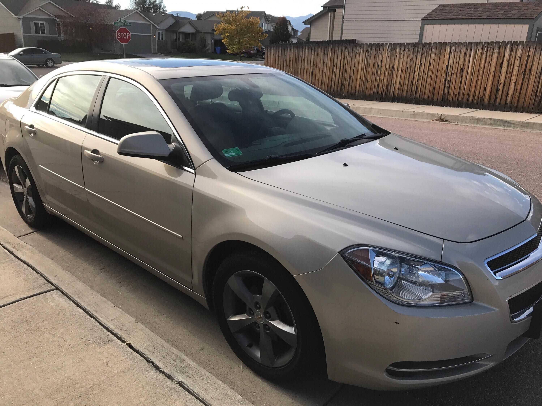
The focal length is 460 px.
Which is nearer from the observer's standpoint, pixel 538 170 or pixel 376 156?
pixel 376 156

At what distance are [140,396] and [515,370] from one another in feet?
6.76

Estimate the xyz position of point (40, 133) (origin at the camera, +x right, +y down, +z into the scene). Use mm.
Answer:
(-1973, -592, 3943)

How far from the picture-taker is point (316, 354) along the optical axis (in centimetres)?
224

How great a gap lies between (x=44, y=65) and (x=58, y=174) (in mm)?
38610

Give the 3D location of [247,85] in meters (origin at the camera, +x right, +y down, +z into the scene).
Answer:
(-0.17, -0.86, 3.36)

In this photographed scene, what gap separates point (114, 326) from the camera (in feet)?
9.78

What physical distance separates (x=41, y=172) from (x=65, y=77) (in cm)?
86

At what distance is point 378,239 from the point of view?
2023 millimetres

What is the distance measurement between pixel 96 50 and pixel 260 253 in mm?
61746

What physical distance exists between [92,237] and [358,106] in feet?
36.9

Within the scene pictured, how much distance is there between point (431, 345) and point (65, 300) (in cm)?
251

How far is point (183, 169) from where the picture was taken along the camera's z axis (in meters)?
2.71

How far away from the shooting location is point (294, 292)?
2180mm

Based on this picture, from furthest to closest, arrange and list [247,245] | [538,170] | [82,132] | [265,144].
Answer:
[538,170] → [82,132] → [265,144] → [247,245]

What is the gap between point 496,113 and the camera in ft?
40.0

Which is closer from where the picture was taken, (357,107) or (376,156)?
(376,156)

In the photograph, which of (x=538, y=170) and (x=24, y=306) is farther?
(x=538, y=170)

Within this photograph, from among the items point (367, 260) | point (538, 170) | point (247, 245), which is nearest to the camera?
point (367, 260)

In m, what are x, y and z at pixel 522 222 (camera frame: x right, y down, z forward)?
(1.28, 0.10, 2.34)

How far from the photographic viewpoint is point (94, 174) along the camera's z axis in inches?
131

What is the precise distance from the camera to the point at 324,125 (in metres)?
3.37

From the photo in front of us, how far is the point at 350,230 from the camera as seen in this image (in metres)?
2.08
